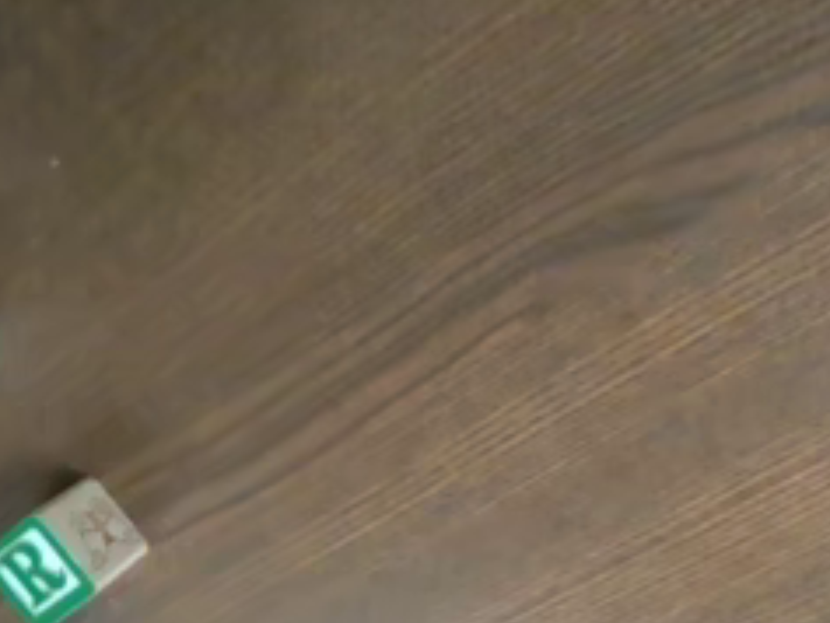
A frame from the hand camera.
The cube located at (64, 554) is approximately 4 centimeters in width.
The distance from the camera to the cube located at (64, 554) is 34 centimeters.
